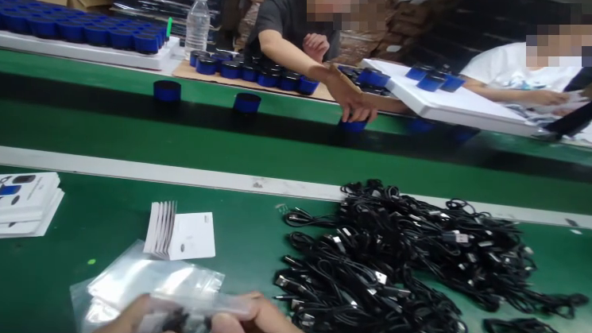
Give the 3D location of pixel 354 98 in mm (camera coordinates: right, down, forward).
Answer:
(118, -191, 540)

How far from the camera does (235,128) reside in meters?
0.602

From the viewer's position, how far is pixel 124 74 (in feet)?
1.832

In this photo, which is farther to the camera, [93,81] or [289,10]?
[289,10]

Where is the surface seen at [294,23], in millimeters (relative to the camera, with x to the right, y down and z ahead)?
(-5, -621, 773)

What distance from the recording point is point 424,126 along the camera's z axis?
2.600 feet

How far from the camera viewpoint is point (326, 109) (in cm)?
73.3

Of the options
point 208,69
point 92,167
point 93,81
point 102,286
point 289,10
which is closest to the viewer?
point 102,286

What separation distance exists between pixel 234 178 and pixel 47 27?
0.675 meters

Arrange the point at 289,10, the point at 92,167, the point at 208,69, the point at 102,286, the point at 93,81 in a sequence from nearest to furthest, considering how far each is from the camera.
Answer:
the point at 102,286
the point at 92,167
the point at 93,81
the point at 208,69
the point at 289,10

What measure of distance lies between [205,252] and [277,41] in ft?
2.037

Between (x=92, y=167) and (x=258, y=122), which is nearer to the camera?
(x=92, y=167)

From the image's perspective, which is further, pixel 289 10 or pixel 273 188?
pixel 289 10

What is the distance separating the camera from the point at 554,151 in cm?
112.9

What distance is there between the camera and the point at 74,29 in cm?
47.8

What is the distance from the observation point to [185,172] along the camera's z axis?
1.229ft

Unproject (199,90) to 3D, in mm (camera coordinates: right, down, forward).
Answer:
(-275, -288, 649)

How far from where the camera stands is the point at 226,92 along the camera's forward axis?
2.125 ft

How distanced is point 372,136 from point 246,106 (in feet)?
1.278

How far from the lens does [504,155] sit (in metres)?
0.974

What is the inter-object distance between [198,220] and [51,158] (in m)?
0.261

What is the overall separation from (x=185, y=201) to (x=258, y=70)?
1.853ft

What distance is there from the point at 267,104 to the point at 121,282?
568mm
